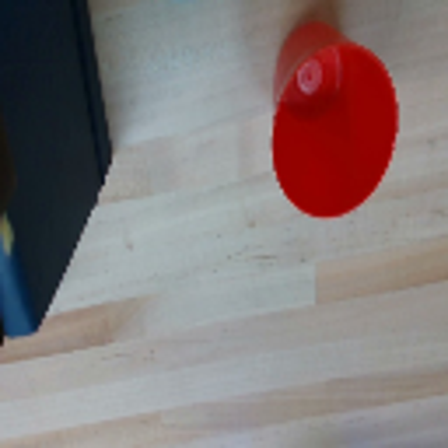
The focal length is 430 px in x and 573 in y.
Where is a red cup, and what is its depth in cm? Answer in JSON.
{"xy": [337, 120], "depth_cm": 32.3}
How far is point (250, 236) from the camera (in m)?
0.370
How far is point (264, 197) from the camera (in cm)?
35.8
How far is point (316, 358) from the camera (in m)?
0.416
